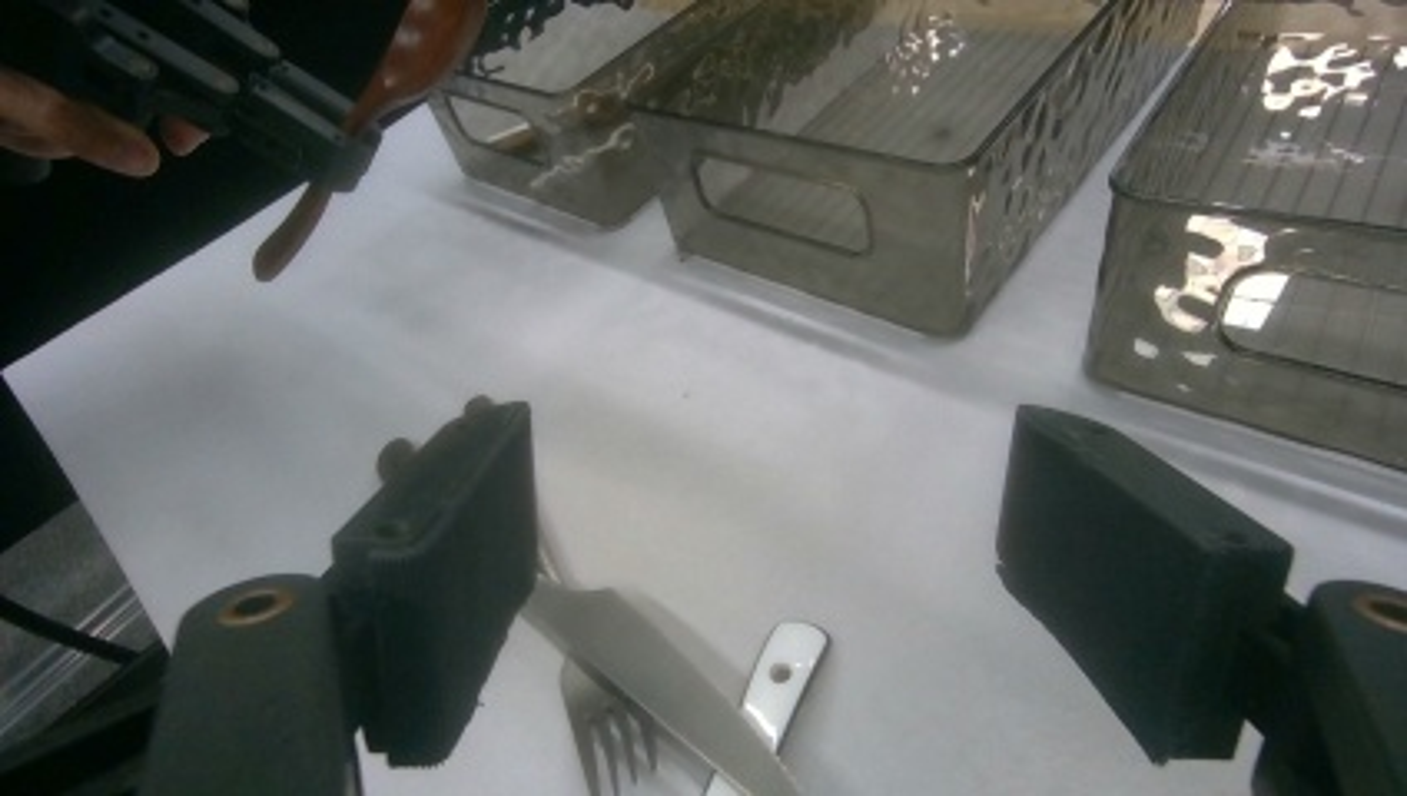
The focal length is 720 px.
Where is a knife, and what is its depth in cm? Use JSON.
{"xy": [589, 621], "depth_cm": 22.0}
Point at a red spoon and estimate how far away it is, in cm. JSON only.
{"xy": [393, 87], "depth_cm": 23.8}
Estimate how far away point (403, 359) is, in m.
0.351
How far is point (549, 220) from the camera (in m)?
0.402
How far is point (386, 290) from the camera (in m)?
0.395
